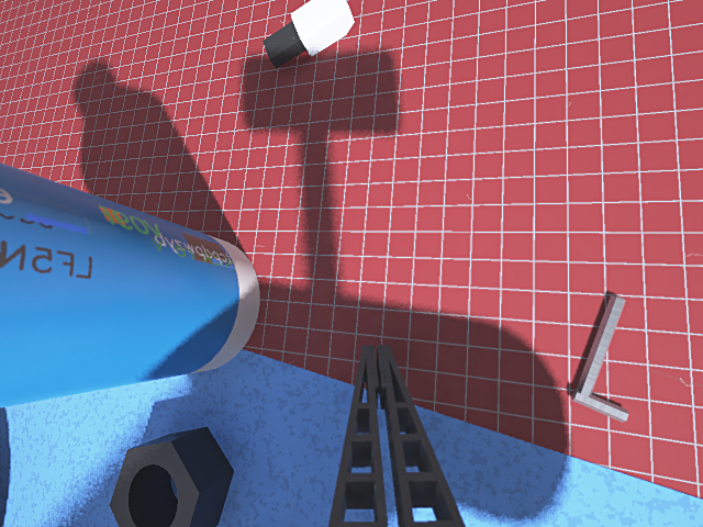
The nut @ <190, 473> and the hex key @ <597, 362> are 15 centimetres apart.
Relative to the camera, the plug @ <310, 30> sits at a depth of 16 centimetres.
Relative to the nut @ <190, 473>, the spot at pixel <291, 46> is further back by 3 centimetres.
The depth of the hex key @ <597, 362> is 11 centimetres.
The camera's distance to the spot at pixel <112, 182> comes out to 20 centimetres.
Comparing the spot at pixel <519, 282> and the spot at pixel <338, 48>, the more distant object is the spot at pixel <338, 48>.
The camera sees the spot at pixel <277, 197> at a depth of 16 centimetres.
Between the spot at pixel <165, 119> and the spot at pixel <102, 24>, the more distant from the lens is the spot at pixel <102, 24>.
